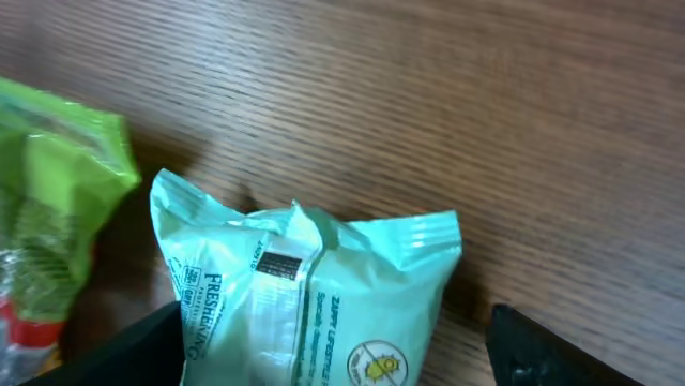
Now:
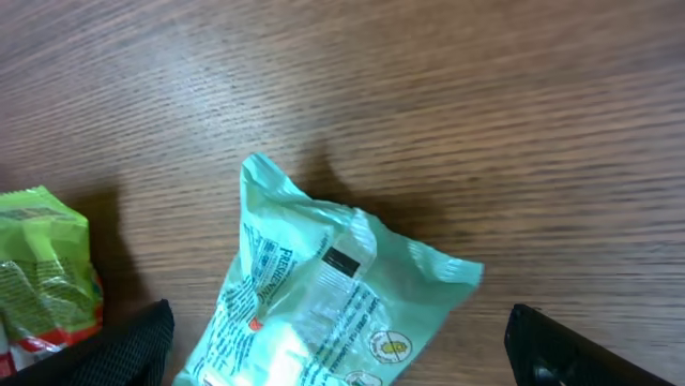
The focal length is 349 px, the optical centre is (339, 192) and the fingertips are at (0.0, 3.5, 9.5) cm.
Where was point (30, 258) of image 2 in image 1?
[20, 187]
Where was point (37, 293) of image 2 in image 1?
[7, 245]
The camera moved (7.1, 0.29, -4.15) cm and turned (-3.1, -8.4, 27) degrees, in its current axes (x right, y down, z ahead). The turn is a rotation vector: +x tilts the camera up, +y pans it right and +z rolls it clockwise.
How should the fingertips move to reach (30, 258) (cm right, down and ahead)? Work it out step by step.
Same point in image 1: (20, 187)
Lens distortion: small
With the camera's turn undone = (20, 187) rotated by (3.1, 8.4, -27) degrees = (128, 288)
Shift in x = 128 − 30 = 98 px
Pixels from centre = 128 − 339 = -211 px
Depth = (focal length × move right − pixels from centre × move ahead) ÷ shift = (349 × 7.1 − (-211) × (-4.15)) ÷ 98 = (2477.9 − 875.65) ÷ 98 = 1602.25 ÷ 98 = 16.3 cm
Right of the camera ≈ -14.6 cm
Down from the camera ≈ 3.2 cm
Offset = (right, down, depth) − fingertips = (-14.6, 3.2, 16.3) − (0.0, 3.5, 9.5) = (-14.6, -0.3, 6.8) cm
Between the fingers? no
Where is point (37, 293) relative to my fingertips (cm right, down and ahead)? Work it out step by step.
Same point in image 1: (7, 245)
Lens distortion: small
With the camera's turn undone = (7, 245) rotated by (3.1, 8.4, -27) degrees = (142, 338)
Shift in x = 142 − 37 = 105 px
Pixels from centre = 142 − 339 = -197 px
Depth = (focal length × move right − pixels from centre × move ahead) ÷ shift = (349 × 7.1 − (-197) × (-4.15)) ÷ 105 = (2477.9 − 817.55) ÷ 105 = 1660.35 ÷ 105 = 15.8 cm
Right of the camera = (x − centre x) × depth ÷ focal length = (37 − 339) × 15.8 ÷ 349 = -13.7 cm
Down from the camera = (y − centre y) × depth ÷ focal length = (293 − 192) × 15.8 ÷ 349 = 4.6 cm
Offset = (right, down, depth) − fingertips = (-13.7, 4.6, 15.8) − (0.0, 3.5, 9.5) = (-13.7, 1.1, 6.3) cm
Between the fingers? no
